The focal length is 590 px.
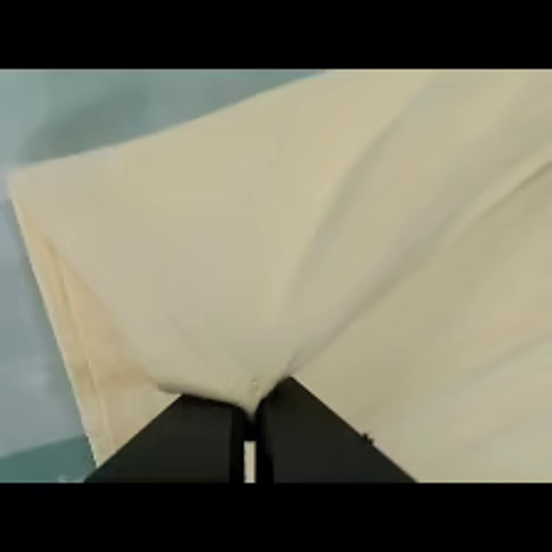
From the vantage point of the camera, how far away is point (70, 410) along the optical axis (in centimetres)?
24.0

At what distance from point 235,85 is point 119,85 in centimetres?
4.9

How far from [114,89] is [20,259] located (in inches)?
3.04

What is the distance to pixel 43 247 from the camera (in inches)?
9.17

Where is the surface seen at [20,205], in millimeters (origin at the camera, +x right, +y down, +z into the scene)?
(-92, -31, 230)

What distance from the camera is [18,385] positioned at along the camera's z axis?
0.766 ft

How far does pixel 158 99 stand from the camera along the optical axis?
0.800 feet

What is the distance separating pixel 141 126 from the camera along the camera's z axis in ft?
0.794

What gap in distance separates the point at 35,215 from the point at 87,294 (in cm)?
3.7

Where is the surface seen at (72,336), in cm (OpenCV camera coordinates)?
(-7.4, 2.0, 23.8)

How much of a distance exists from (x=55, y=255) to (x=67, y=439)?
7.5 centimetres

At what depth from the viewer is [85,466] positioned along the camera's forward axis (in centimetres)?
24.4

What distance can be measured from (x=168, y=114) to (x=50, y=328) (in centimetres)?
10.0

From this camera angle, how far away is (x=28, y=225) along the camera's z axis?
0.757ft

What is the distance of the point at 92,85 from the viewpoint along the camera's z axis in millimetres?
234

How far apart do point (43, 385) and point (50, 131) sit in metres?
0.100

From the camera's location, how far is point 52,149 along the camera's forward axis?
23.2 centimetres

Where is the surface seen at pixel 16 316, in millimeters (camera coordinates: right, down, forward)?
(-94, 12, 230)
